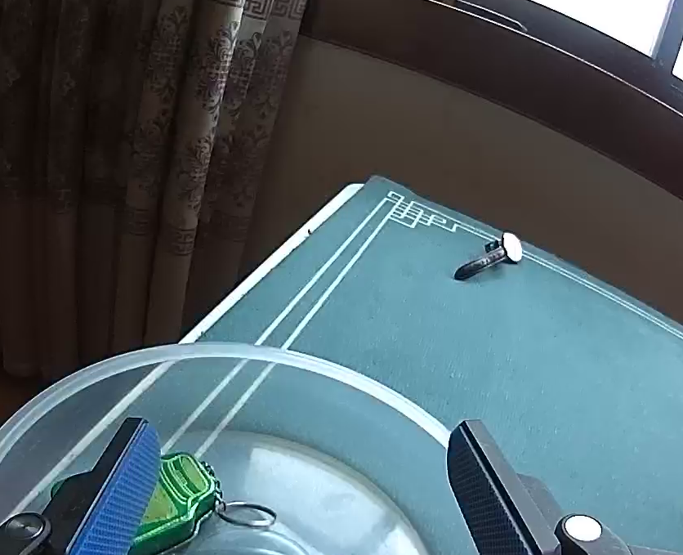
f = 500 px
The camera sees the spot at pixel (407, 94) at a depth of 72.9 cm.
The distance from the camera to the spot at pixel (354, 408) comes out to 24.8 cm.
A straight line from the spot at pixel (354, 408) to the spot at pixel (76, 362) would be 90.8 cm long.
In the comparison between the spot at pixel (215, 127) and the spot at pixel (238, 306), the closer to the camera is the spot at pixel (238, 306).
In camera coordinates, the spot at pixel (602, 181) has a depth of 67.0 cm.
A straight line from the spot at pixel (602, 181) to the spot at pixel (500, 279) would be 34.3 cm long.
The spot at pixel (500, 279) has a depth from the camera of 47.0 cm.
